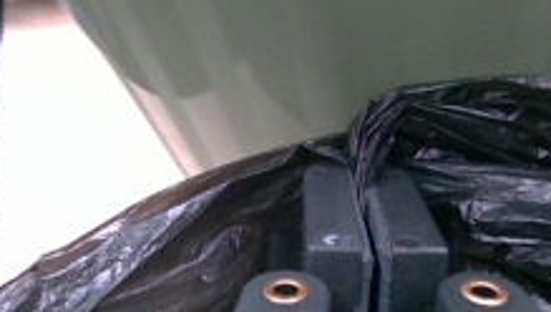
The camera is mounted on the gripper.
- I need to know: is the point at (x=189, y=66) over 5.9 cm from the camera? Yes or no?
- yes
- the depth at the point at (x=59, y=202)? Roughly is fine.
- 28 cm
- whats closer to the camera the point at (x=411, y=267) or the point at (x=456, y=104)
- the point at (x=411, y=267)
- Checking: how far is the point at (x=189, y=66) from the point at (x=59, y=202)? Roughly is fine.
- 18 cm
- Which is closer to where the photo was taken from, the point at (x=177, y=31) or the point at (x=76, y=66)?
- the point at (x=177, y=31)
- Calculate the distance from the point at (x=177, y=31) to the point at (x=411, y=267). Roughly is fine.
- 8 cm
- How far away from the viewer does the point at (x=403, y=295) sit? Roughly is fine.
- 8 cm
